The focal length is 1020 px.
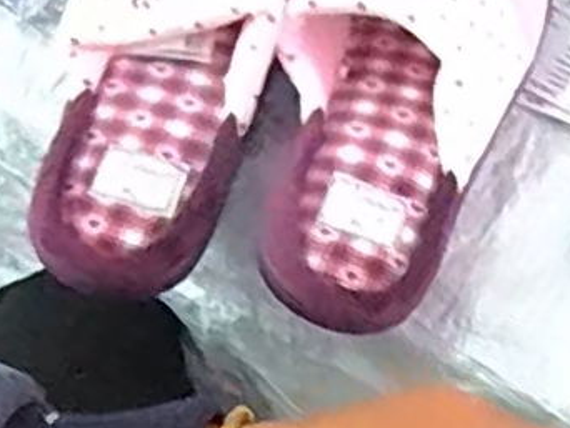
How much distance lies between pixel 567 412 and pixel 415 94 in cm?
15.0

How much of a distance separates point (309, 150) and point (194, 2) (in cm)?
8.5

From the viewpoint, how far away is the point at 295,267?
39.8 cm

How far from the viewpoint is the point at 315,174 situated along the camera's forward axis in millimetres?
420

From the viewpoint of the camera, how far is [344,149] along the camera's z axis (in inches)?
16.73

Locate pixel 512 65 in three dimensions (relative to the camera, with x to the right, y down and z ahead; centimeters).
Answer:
(9.9, -6.5, 44.1)

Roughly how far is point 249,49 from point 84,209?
0.093 m

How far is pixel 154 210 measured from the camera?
421mm

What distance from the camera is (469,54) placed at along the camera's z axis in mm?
408

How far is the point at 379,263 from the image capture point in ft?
1.317

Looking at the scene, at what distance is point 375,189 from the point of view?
41.8 centimetres

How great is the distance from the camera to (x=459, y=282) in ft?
1.398

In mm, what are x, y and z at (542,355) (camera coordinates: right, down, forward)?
(106, 58, 410)

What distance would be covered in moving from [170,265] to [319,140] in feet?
0.264

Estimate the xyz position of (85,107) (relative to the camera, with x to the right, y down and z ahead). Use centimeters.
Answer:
(-8.4, -4.5, 44.5)

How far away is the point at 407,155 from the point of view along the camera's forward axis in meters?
0.425
